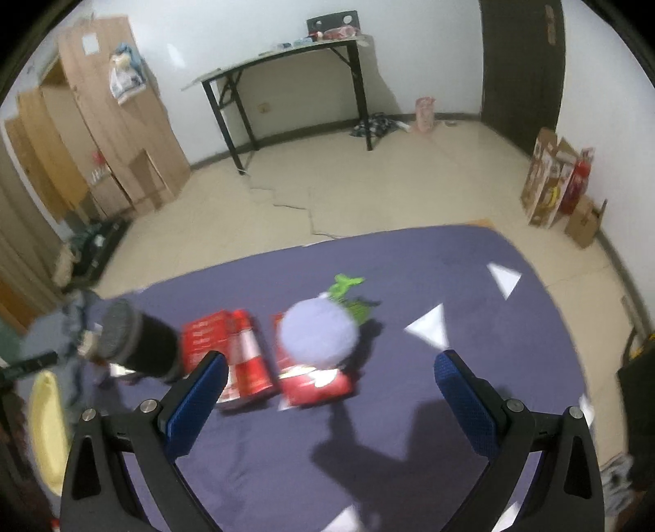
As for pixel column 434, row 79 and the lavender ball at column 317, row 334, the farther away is pixel column 434, row 79.
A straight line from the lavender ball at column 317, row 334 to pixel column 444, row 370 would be 11 cm long.
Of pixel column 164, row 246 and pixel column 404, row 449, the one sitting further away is pixel column 164, row 246.
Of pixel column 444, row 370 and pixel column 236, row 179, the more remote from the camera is pixel column 236, row 179.
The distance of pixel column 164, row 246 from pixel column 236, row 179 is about 58 cm.
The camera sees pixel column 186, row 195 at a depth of 145 cm.
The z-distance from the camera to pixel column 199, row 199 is 136 cm.
